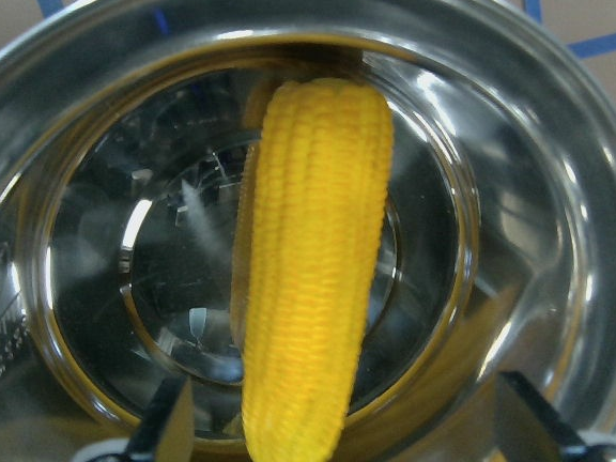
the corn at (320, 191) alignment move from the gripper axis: Left 0.6 cm; up 6.3 cm.
